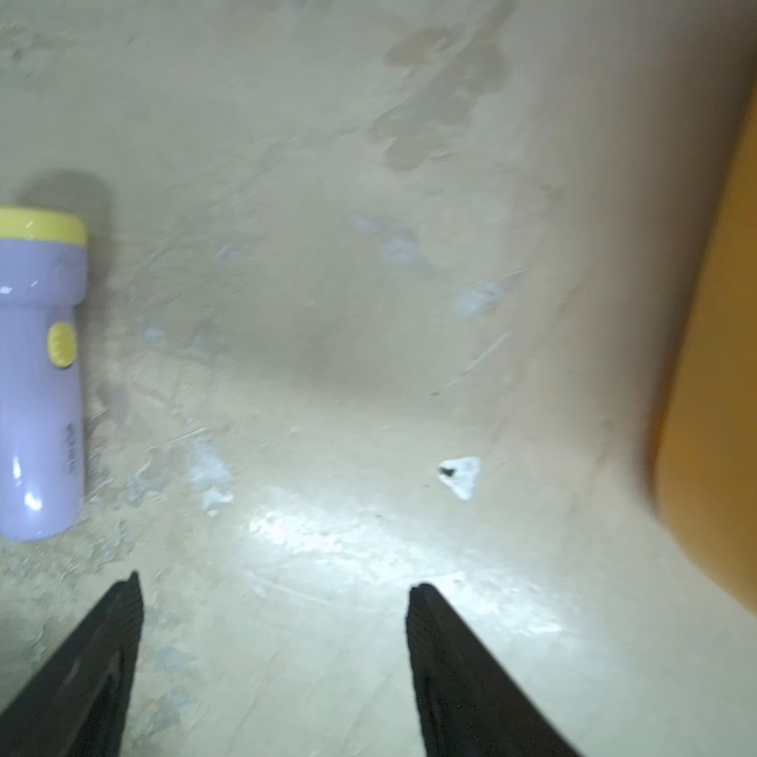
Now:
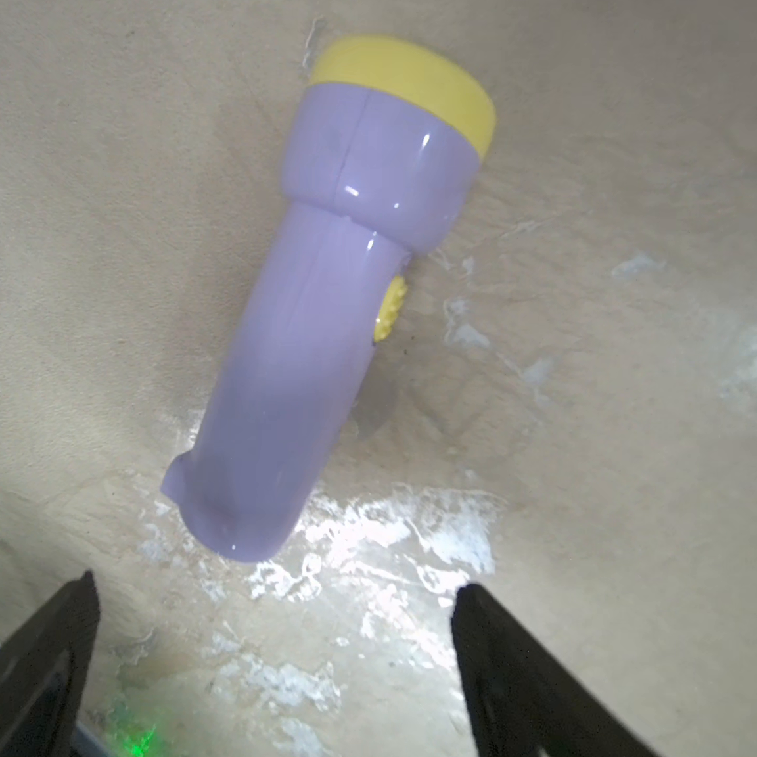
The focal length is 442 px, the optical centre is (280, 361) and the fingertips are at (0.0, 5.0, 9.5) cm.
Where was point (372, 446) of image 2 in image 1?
[127, 431]
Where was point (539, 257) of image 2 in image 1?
[171, 269]
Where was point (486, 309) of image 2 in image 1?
[155, 313]
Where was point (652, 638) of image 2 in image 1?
[341, 476]
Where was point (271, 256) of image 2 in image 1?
out of view
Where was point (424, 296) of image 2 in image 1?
[118, 321]
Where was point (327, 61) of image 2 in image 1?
out of view
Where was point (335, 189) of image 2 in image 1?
out of view
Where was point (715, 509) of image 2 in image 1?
[337, 375]
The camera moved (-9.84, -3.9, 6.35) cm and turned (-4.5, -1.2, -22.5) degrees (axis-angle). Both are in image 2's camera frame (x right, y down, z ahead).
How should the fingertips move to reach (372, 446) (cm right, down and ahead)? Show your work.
Match in image 1: (127, 431)
Lens distortion: small
Without the rotation = (127, 431) rotated by (4.5, 1.2, 22.5) degrees = (129, 335)
Parallax in x = 129 - 372 = -243 px
Pixels from centre = 129 - 280 = -151 px
Depth = (focal length * move right - pixels from centre * move ahead) / parallax = (442 * (-9.84) - (-151) * 6.35) / (-243) = (-4349.28 - (-958.85)) / (-243) = -3390.43 / (-243) = 14.0 cm
Right of the camera ≈ 2.9 cm
Down from the camera ≈ 2.5 cm
From the fingertips = (right, down, depth) - fingertips = (2.9, 2.5, 14.0) - (0.0, 5.0, 9.5) = (2.9, -2.5, 4.5) cm
Would the fingertips close on that exact spot? no
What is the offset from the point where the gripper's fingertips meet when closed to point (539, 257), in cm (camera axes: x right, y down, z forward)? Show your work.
Match in image 1: (171, 269)
Lens distortion: small
Without the rotation = (171, 269) rotated by (4.5, 1.2, 22.5) degrees = (229, 199)
Parallax in x = 229 - 539 = -310 px
Pixels from centre = 229 - 280 = -51 px
Depth = (focal length * move right - pixels from centre * move ahead) / parallax = (442 * (-9.84) - (-51) * 6.35) / (-310) = (-4349.28 - (-323.85)) / (-310) = -4025.43 / (-310) = 13.0 cm
Right of the camera ≈ 7.7 cm
Down from the camera ≈ -2.8 cm
From the fingertips = (right, down, depth) - fingertips = (7.7, -2.8, 13.0) - (0.0, 5.0, 9.5) = (7.7, -7.8, 3.5) cm
Would the fingertips close on that exact spot? no
